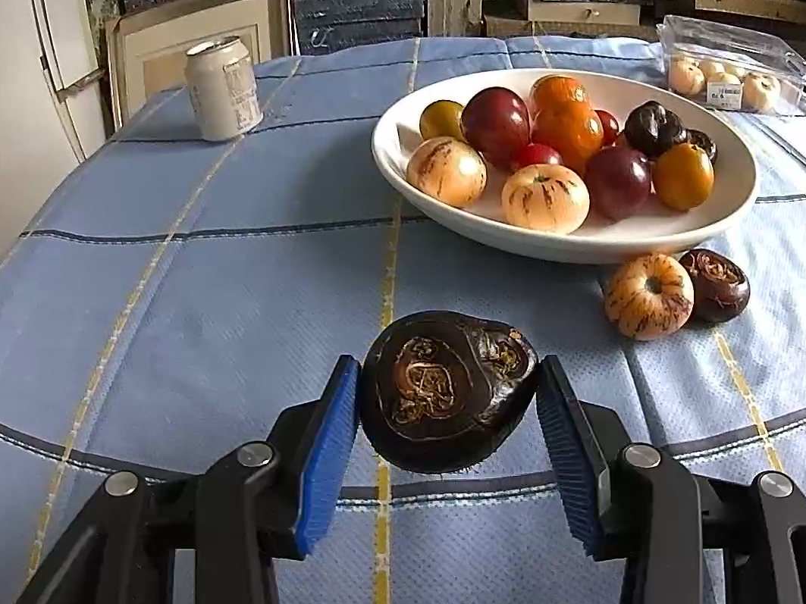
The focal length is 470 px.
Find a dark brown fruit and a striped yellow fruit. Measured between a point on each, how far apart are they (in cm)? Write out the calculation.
Dark brown fruit: pixel (449, 400), depth ≈ 10.7 cm
Striped yellow fruit: pixel (650, 295), depth ≈ 18.4 cm
Offset in the image plane ≈ 8.6 cm
Depth offset = 18.4 - 10.7 = 7.7 cm
Straight-line distance = sqrt(offset in the image plane^2 + depth offset^2) = sqrt(8.6^2 + 7.7^2) = 11.5 cm
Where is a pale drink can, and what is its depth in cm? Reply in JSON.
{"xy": [223, 89], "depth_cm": 35.9}
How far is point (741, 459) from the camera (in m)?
0.147
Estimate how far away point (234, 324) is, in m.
0.216
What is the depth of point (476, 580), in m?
0.124
